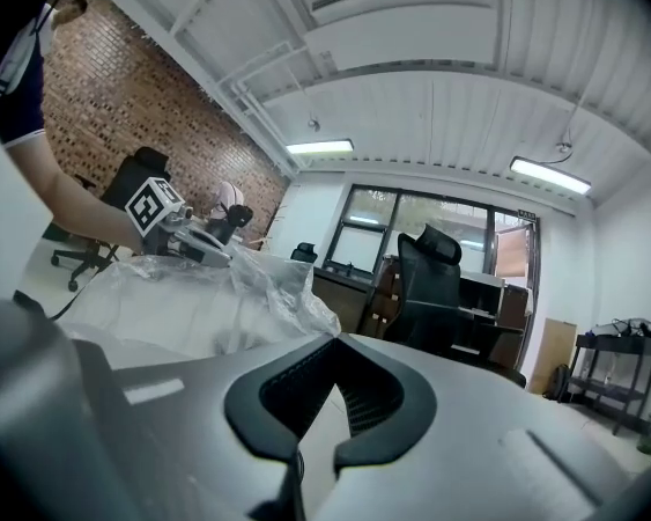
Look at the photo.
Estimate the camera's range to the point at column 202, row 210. 232 cm
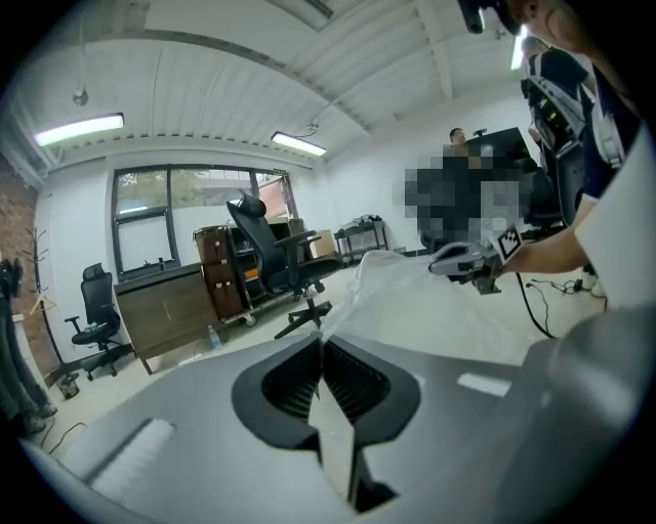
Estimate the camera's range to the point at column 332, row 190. 365 cm
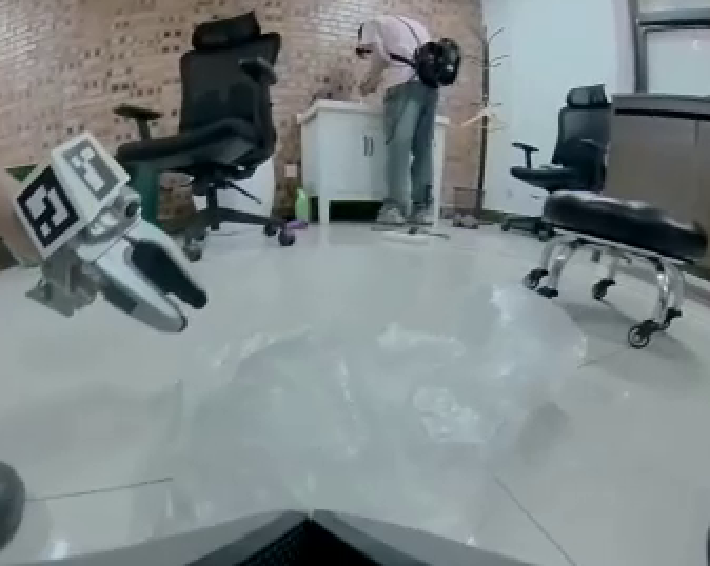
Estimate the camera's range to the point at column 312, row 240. 143 cm
